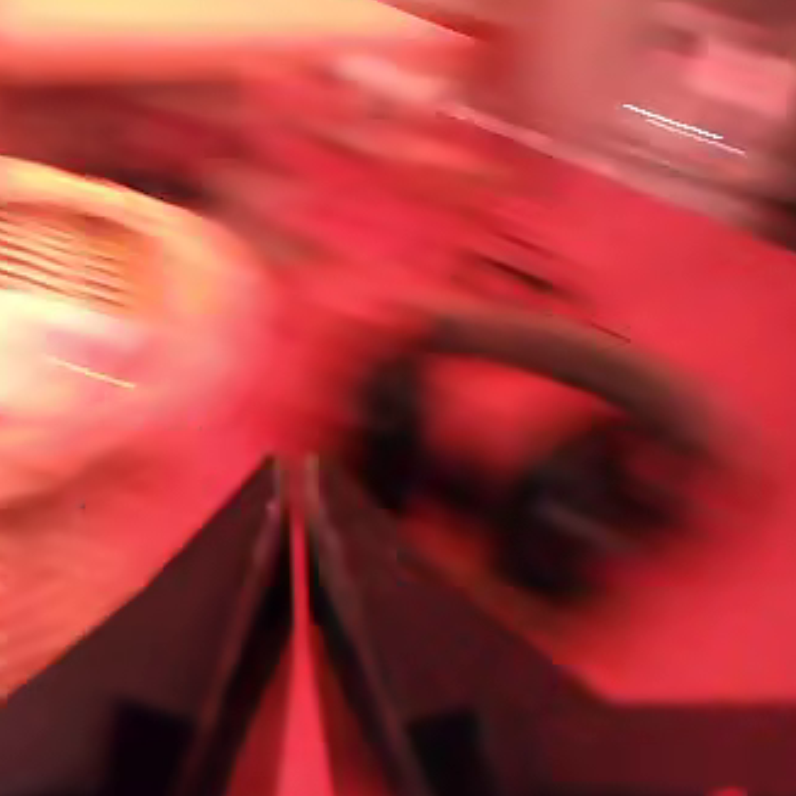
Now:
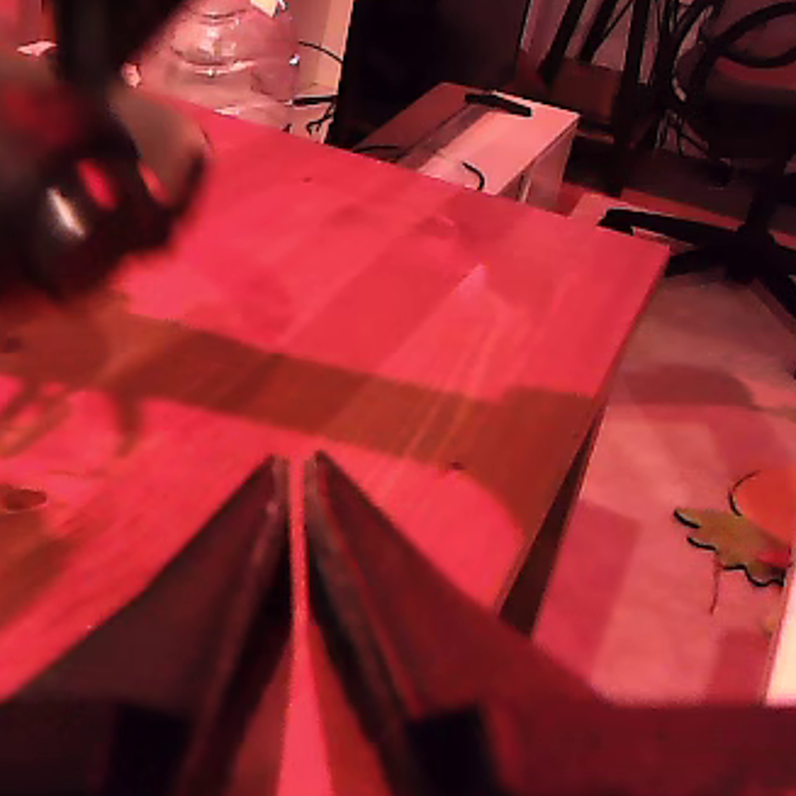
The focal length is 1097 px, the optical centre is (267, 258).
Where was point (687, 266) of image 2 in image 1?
out of view
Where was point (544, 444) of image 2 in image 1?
out of view
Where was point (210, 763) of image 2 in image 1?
on the gripper
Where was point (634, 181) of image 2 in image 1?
out of view
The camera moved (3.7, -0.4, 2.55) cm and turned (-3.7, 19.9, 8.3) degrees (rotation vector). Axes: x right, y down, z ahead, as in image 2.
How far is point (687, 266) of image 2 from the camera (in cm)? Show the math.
Match in image 1: out of view, so can't triangulate
Estimated depth ≈ 232.3 cm
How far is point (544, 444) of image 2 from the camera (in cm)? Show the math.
Match in image 1: out of view, so can't triangulate
Estimated depth ≈ 47.0 cm
